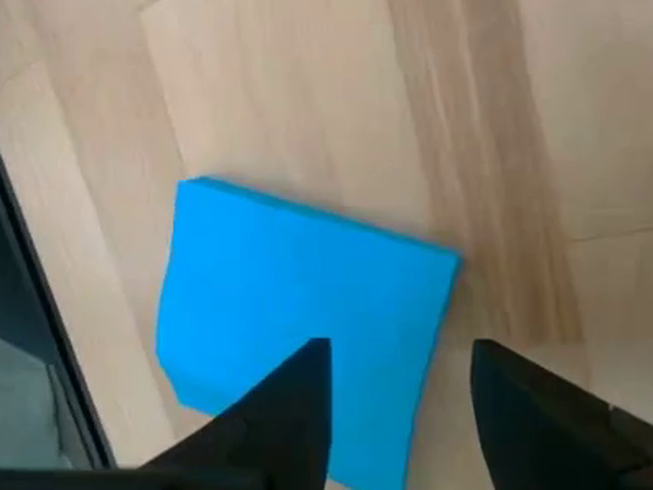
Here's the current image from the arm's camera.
Between the spot at column 10, row 438 and the spot at column 629, row 385, the one that comes first in depth is the spot at column 629, row 385.
The spot at column 269, row 487 sits 5.6 cm from the camera.
The estimated distance from the spot at column 394, row 221 to the spot at column 629, row 385 is 5.8 cm.
Measured from the camera, the spot at column 304, row 282 is 12.9 cm away.
Looking through the camera, the spot at column 394, row 221 is about 12.0 cm away.
From the spot at column 304, row 282 to the spot at column 10, row 438 it is 210.2 cm.
The distance between the lens and the spot at column 401, row 104 is 11.2 cm.
